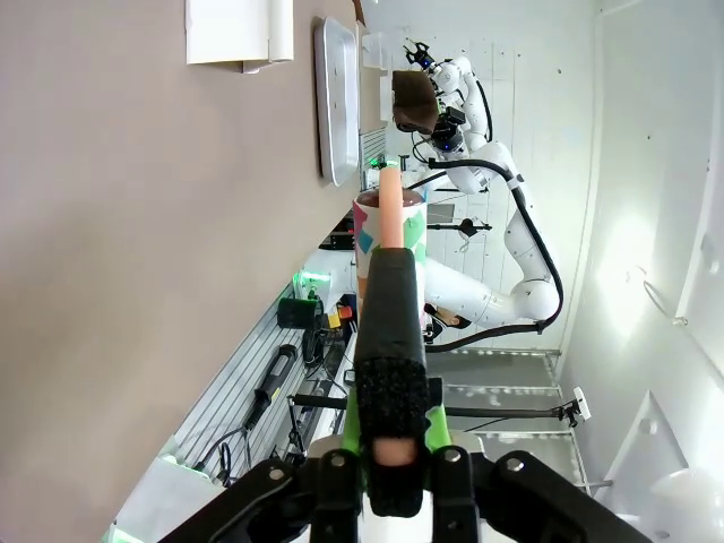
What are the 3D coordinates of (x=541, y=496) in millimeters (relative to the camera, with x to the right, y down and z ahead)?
(42, 51, 80)

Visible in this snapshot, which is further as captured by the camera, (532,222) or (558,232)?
(558,232)

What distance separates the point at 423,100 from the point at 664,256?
90.24 inches

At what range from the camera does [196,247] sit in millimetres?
392

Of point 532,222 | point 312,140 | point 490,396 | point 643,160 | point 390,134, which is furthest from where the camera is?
point 490,396

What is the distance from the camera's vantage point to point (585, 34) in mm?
2867

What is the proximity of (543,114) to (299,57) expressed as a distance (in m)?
3.386

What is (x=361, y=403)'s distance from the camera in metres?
0.106

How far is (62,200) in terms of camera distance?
0.713ft

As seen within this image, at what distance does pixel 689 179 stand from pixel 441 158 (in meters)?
1.932

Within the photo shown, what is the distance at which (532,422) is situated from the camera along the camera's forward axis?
11.201ft

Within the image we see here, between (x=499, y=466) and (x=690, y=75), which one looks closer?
(x=499, y=466)

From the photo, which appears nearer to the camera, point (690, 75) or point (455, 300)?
point (455, 300)

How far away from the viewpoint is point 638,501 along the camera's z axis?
203.1 cm

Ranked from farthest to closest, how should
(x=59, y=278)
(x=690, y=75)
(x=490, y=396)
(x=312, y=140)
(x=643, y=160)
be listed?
(x=490, y=396)
(x=643, y=160)
(x=690, y=75)
(x=312, y=140)
(x=59, y=278)

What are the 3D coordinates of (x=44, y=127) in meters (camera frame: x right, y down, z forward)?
(-0.201, -0.095, 0.191)

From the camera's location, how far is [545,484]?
0.083m

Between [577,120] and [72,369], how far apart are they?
398.7 cm

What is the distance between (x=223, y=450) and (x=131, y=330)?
0.490 m

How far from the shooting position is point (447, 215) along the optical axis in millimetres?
2932

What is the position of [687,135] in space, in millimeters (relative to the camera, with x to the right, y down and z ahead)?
(1973, -865, 1818)

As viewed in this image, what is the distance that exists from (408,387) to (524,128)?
3866mm

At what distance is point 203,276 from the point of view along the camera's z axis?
16.11 inches
